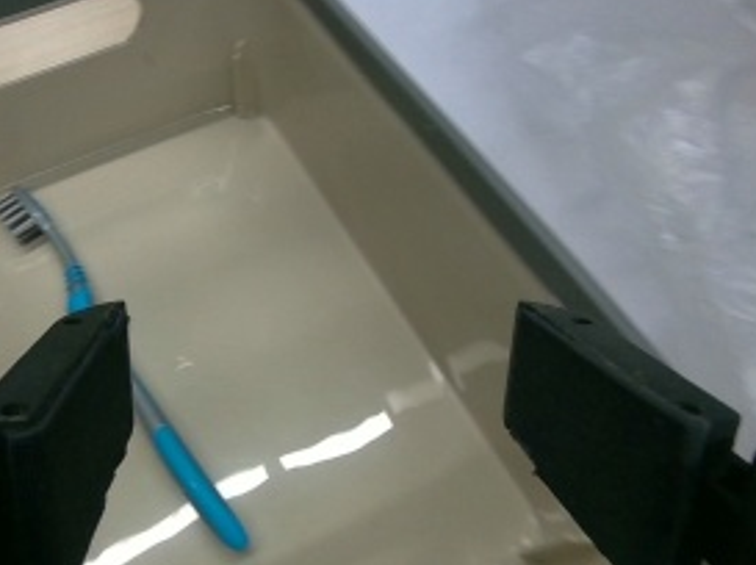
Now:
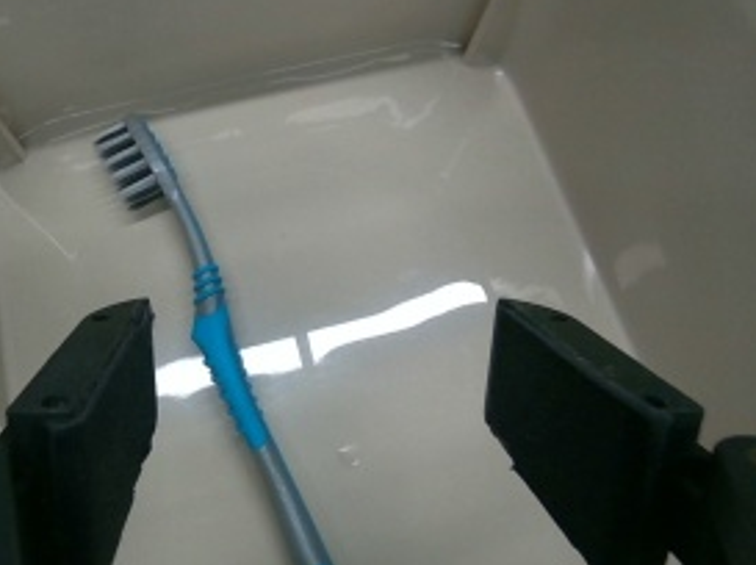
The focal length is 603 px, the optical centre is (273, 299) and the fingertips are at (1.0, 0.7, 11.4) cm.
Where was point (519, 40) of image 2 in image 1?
[266, 97]
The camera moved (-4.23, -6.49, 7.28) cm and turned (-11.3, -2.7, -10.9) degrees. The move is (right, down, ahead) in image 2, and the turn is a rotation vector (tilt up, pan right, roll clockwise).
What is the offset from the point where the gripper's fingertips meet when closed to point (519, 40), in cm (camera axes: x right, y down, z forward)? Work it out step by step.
Same point in image 1: (266, 97)
Lens distortion: small
With the camera's turn undone = (266, 97) rotated by (11.3, 2.7, 10.9) degrees = (349, -41)
Shift in x = 349 - 519 = -170 px
Pixels from centre = 349 - 273 = 76 px
Depth = (focal length * move right - pixels from centre * move ahead) / shift = (603 * (-4.23) - 76 * 7.28) / (-170) = (-2550.69 - 553.28) / (-170) = -3103.97 / (-170) = 18.3 cm
Right of the camera = (x - centre x) * depth / focal length = (519 - 273) * 18.3 / 603 = 7.5 cm
Down from the camera = (y - centre y) * depth / focal length = (40 - 299) * 18.3 / 603 = -7.9 cm
Offset = (right, down, depth) - fingertips = (7.5, -7.9, 18.3) - (1.0, 0.7, 11.4) = (6.5, -8.6, 6.9) cm
If I closed now, would that point be between the fingertips? no
